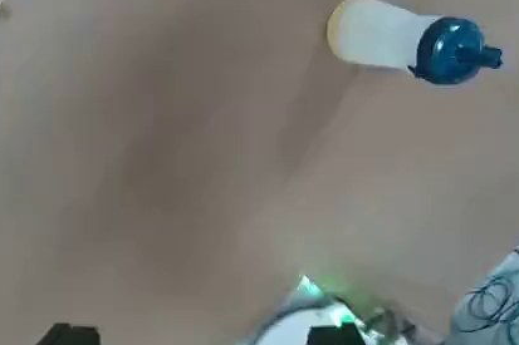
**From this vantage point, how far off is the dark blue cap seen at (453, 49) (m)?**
0.38 m

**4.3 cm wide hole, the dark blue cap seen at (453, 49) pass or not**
nope

